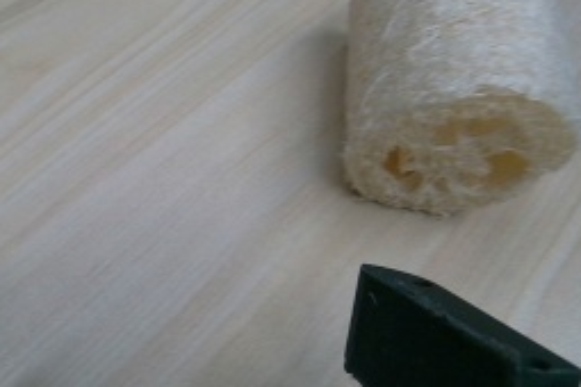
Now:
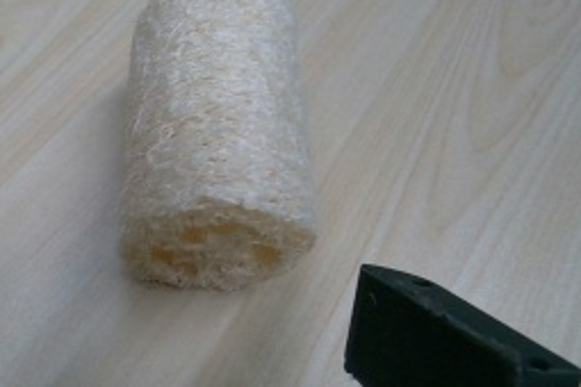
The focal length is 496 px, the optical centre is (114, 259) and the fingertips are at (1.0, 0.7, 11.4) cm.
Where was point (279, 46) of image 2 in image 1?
out of view
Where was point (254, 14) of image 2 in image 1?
out of view
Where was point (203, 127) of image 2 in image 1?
[477, 27]
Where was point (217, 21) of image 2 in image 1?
out of view
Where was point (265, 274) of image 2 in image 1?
[493, 195]
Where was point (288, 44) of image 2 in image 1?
out of view
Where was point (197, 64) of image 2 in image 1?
out of view
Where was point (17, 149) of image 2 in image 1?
[221, 69]
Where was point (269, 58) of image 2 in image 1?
out of view
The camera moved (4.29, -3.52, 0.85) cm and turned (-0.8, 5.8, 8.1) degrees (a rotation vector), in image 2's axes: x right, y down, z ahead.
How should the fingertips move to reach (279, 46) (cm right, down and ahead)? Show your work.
Match in image 1: out of view, so can't triangulate
Estimated depth ≈ 12.4 cm
Right of the camera = (x - centre x) * depth / focal length = (279 - 114) * 12.4 / 496 = 4.1 cm
Down from the camera = (y - centre y) * depth / focal length = (46 - 259) * 12.4 / 496 = -5.3 cm
Offset = (right, down, depth) - fingertips = (4.1, -5.3, 12.4) - (1.0, 0.7, 11.4) = (3.1, -6.0, 1.0) cm
If I closed now, would that point be between the fingertips? no
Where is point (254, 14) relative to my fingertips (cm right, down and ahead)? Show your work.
Match in image 1: out of view, so can't triangulate
Estimated depth ≈ 12.6 cm
Right of the camera = (x - centre x) * depth / focal length = (254 - 114) * 12.6 / 496 = 3.6 cm
Down from the camera = (y - centre y) * depth / focal length = (14 - 259) * 12.6 / 496 = -6.2 cm
Offset = (right, down, depth) - fingertips = (3.6, -6.2, 12.6) - (1.0, 0.7, 11.4) = (2.6, -6.9, 1.2) cm
If I closed now, would that point be between the fingertips? no
